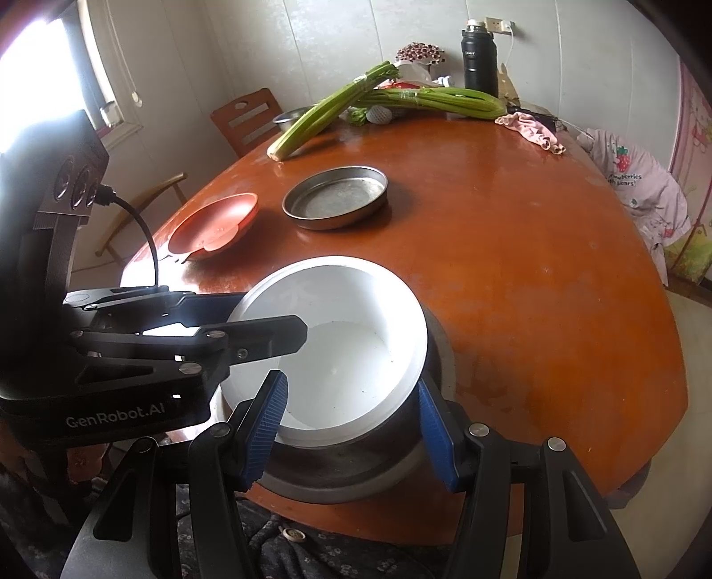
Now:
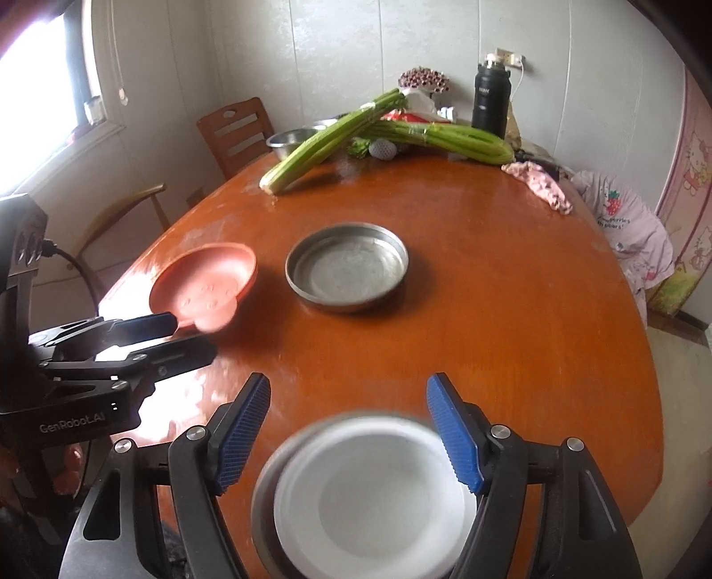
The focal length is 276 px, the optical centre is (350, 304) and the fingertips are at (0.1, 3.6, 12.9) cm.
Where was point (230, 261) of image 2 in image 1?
[237, 206]
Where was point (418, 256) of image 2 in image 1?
[403, 188]
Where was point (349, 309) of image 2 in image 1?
[334, 225]
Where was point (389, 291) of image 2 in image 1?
[370, 208]
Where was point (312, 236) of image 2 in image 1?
[307, 180]
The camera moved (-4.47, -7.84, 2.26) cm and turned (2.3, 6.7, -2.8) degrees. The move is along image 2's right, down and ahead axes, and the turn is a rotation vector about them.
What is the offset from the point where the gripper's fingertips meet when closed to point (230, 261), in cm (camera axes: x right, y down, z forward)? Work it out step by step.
Match in image 1: (237, 206)
Lens distortion: too large to triangulate
Estimated depth ≈ 31.2 cm
Right of the camera ≈ -14.8 cm
Down from the camera ≈ -5.3 cm
Offset = (right, down, depth) − fingertips = (-14.8, -5.3, 31.2) − (0.1, 3.6, 12.9) = (-14.9, -8.9, 18.3) cm
Would the fingertips close on that exact spot? no
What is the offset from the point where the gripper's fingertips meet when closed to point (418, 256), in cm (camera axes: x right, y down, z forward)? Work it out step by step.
Match in image 1: (403, 188)
Lens distortion: too large to triangulate
Estimated depth ≈ 32.4 cm
Right of the camera ≈ 8.2 cm
Down from the camera ≈ -5.8 cm
Offset = (right, down, depth) − fingertips = (8.2, -5.8, 32.4) − (0.1, 3.6, 12.9) = (8.1, -9.4, 19.5) cm
Would the fingertips close on that exact spot? no
